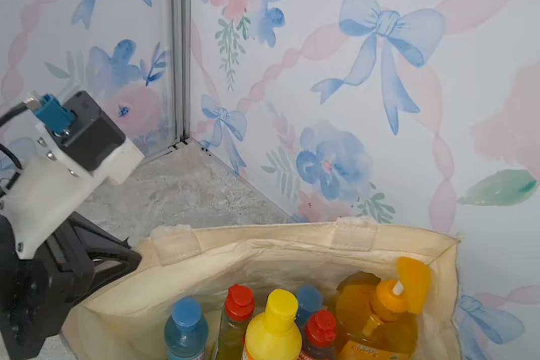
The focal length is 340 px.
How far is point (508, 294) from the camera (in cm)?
49.3
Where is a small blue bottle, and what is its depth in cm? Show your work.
Location: (186, 327)
Opposite edges: (166, 345), (205, 345)
Span in pixels = 205 − 166 = 39 px
Actual span ≈ 4.3 cm
Distance = focal length × actual span ÷ span in pixels = 340 × 4.3 ÷ 39 = 37.5 cm
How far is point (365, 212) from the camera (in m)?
0.608
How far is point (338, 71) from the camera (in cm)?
53.1
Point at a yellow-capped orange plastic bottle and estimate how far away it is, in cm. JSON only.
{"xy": [378, 310], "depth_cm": 36.1}
